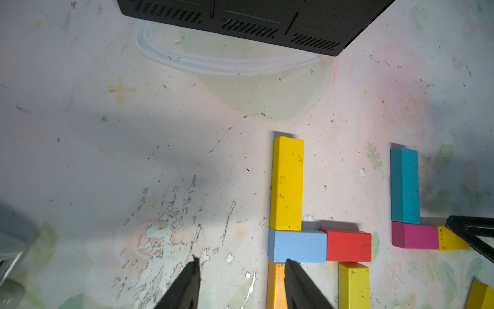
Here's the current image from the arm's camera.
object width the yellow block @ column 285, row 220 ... 3 centimetres
